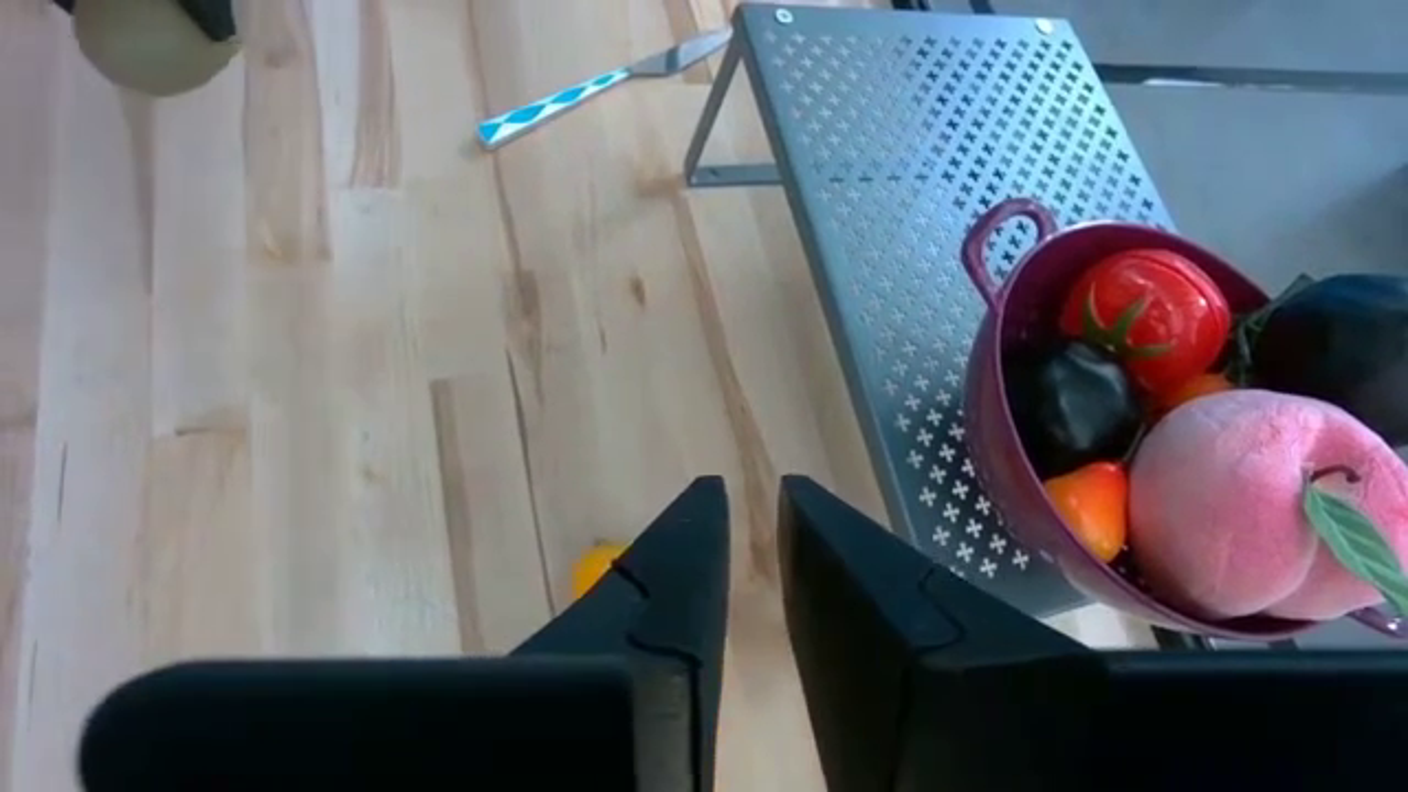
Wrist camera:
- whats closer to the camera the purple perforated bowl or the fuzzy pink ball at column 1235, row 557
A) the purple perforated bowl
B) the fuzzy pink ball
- B
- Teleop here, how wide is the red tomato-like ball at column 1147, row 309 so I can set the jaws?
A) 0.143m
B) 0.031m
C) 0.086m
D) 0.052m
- D
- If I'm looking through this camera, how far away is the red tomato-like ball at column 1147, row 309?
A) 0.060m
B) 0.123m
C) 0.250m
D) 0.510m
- C
